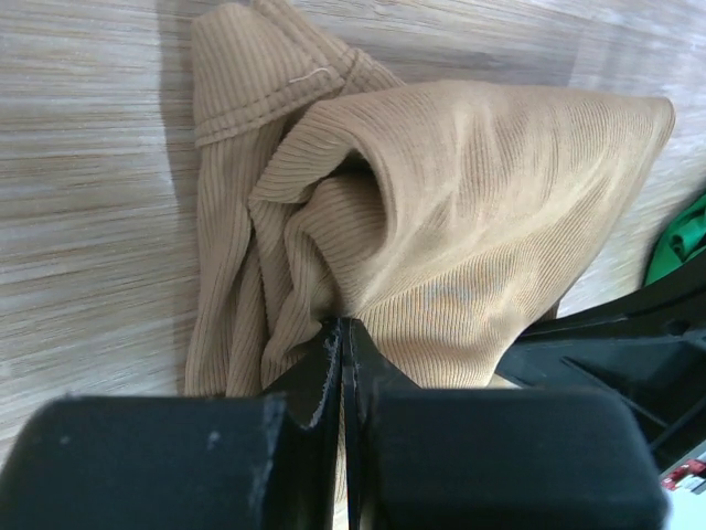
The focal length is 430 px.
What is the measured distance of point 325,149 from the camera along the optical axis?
9.9cm

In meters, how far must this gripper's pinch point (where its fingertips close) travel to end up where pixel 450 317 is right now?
0.042

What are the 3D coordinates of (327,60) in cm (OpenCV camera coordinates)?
(-0.7, -5.1, 10.6)

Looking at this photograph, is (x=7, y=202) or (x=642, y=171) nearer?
(x=7, y=202)

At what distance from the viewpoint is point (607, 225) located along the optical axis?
185mm

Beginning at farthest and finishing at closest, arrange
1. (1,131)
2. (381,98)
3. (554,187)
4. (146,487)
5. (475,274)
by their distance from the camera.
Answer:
(475,274), (554,187), (381,98), (1,131), (146,487)

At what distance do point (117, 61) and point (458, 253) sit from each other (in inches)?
4.10

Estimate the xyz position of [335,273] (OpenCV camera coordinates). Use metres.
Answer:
(-0.005, 0.002, 0.113)

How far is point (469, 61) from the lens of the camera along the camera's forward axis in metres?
0.150

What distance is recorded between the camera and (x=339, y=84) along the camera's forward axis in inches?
4.28

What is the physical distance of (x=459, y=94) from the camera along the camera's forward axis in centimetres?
11.3

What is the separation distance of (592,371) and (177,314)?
176mm

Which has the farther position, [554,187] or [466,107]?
[554,187]

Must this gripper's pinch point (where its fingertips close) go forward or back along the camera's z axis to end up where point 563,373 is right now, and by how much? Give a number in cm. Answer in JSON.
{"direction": "forward", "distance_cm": 4.9}

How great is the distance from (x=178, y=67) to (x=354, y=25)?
50mm

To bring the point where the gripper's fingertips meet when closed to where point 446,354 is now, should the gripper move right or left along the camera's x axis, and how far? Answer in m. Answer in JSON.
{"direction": "right", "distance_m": 0.038}

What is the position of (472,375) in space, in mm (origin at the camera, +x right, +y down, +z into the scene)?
(48, 43, 173)

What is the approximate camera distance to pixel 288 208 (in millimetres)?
114

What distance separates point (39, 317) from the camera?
101 millimetres

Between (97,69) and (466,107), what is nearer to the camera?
(97,69)

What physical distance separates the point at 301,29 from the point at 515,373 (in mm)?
175

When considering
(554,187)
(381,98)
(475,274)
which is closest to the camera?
(381,98)

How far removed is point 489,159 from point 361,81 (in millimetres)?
40

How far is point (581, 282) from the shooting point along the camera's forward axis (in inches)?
12.11

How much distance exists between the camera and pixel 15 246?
0.303 ft

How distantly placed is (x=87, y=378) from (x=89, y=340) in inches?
0.47

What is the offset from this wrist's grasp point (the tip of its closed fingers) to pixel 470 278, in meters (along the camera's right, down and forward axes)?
(0.047, -0.014, 0.013)
